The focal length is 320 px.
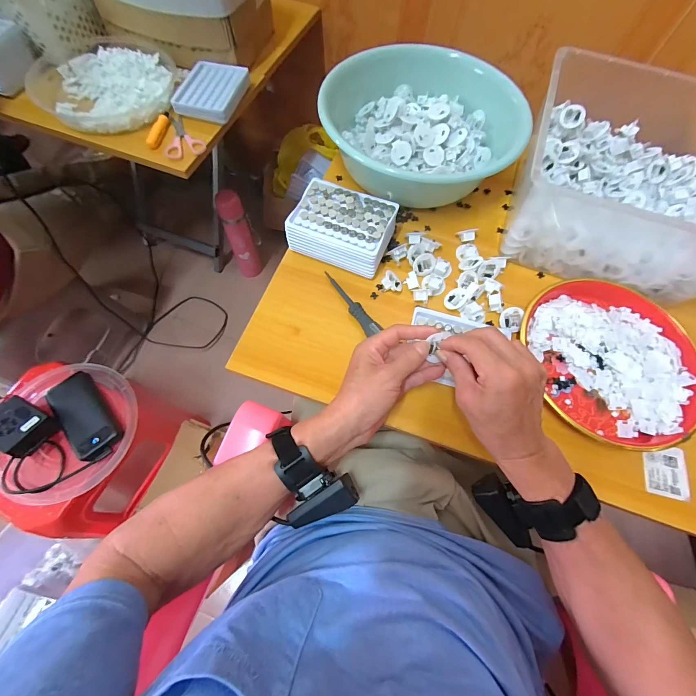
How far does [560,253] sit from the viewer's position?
1.392ft

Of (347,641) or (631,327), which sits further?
(631,327)

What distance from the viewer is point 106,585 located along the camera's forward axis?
9.16 inches

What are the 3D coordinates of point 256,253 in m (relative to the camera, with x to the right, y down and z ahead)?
(-0.260, -0.266, 0.919)

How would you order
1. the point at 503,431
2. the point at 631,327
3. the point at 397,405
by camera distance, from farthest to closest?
the point at 631,327 → the point at 397,405 → the point at 503,431

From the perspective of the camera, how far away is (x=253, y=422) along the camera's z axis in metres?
0.376

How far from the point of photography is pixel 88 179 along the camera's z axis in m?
0.807

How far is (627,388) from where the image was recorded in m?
0.391

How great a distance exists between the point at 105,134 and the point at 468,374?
637 millimetres

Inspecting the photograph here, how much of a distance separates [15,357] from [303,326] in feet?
1.941

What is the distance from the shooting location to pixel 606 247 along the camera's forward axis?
0.444 metres

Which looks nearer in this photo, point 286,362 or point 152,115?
point 286,362

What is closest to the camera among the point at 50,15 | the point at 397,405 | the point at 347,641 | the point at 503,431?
the point at 347,641

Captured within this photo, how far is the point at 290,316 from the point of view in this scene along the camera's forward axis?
426 mm

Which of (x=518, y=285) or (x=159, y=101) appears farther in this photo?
(x=159, y=101)

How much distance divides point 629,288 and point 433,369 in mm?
306

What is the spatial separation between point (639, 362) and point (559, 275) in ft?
0.480

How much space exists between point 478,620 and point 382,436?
0.208 m

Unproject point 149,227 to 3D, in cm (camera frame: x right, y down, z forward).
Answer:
(-54.5, -32.9, 89.0)

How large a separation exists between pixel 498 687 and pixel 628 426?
0.305 meters

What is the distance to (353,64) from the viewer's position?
0.449 m

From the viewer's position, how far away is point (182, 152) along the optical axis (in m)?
0.512

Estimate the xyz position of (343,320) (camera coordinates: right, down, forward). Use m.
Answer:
(-0.006, -0.037, 0.430)
